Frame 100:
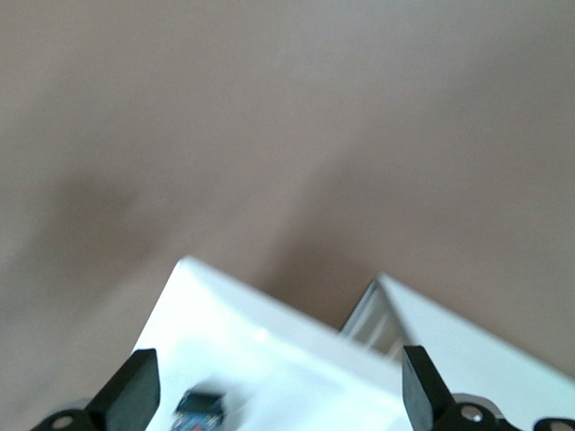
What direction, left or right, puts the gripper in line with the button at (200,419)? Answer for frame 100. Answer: left
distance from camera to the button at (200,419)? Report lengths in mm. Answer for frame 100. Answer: approx. 318 millimeters
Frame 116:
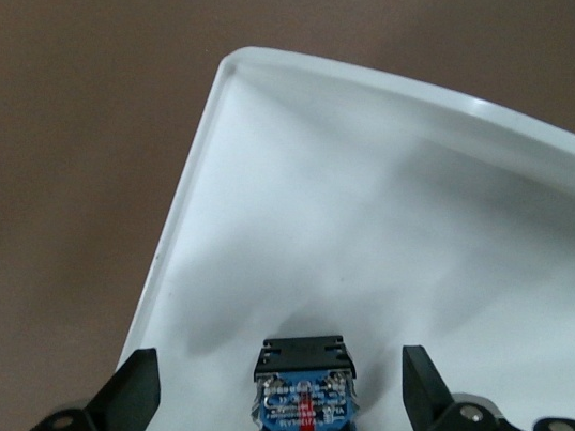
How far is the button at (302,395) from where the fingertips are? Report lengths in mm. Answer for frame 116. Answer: approx. 19 millimeters
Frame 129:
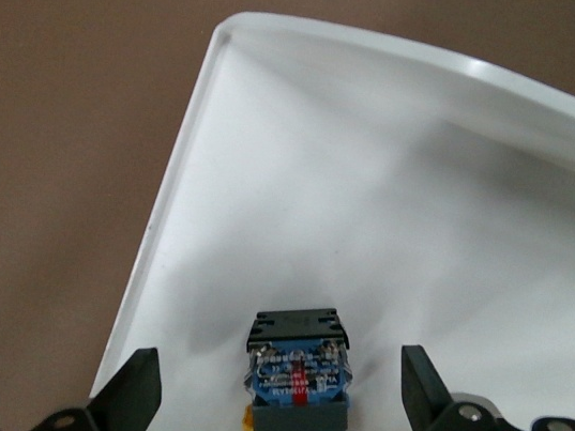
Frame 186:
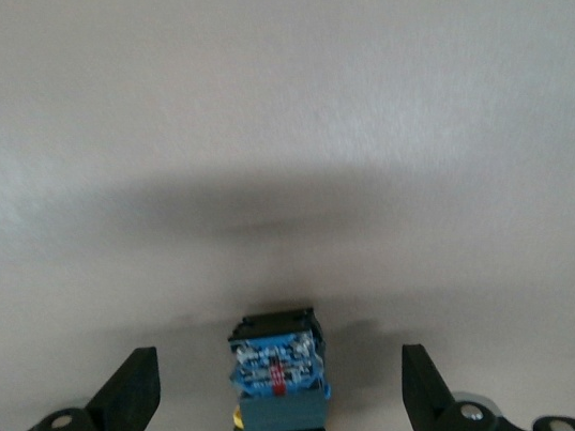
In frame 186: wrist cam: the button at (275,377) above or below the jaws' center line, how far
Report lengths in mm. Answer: down by 4 millimeters
